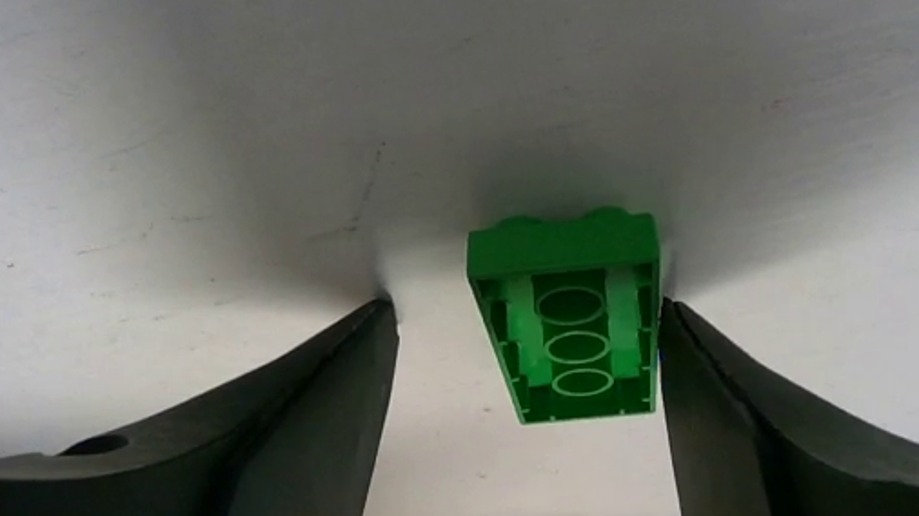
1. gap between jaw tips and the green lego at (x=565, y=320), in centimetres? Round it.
2 centimetres.
